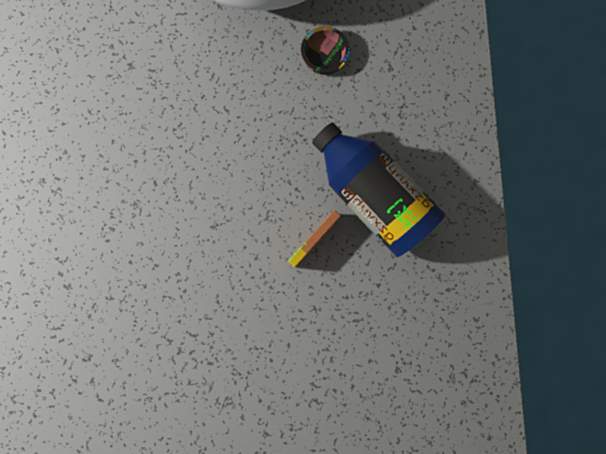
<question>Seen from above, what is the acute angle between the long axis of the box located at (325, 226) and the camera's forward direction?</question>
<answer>42°.</answer>
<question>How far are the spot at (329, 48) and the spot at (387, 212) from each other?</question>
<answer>8.1 inches.</answer>
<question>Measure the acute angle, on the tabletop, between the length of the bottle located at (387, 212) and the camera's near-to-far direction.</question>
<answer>42°.</answer>
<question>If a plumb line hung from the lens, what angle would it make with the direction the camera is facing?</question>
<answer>6°.</answer>
